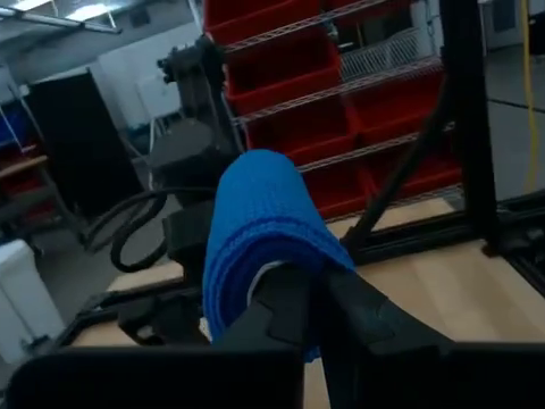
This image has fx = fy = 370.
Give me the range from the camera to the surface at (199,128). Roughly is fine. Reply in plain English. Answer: Roughly 0.3 metres.
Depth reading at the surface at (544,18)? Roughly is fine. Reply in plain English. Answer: Somewhere near 4.8 metres.
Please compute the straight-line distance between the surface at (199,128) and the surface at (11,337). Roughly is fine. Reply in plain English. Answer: Looks like 2.5 metres.
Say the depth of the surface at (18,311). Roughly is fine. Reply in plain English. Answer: The depth is 2.1 metres.
